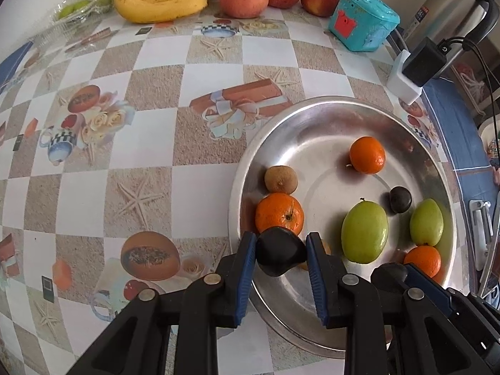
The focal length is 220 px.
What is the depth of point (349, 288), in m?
0.071
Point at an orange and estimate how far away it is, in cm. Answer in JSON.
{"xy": [280, 215], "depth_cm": 14.8}
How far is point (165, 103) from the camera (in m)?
0.187
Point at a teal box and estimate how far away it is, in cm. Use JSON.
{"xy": [364, 19], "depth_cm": 22.4}
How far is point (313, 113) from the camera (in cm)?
18.8
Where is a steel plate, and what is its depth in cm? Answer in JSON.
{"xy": [328, 127], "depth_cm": 20.5}
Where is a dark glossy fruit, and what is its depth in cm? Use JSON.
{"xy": [280, 255], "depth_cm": 11.0}
